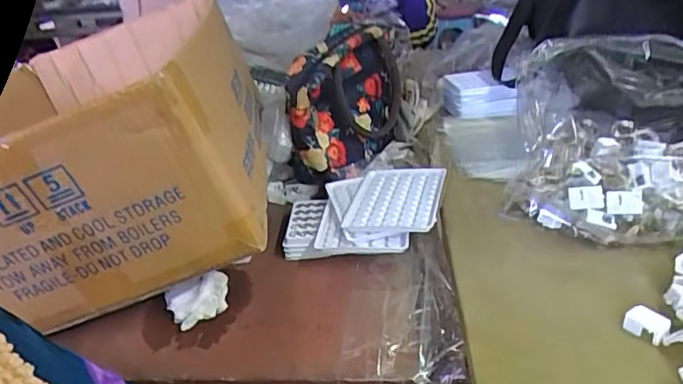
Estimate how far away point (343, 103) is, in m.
0.682
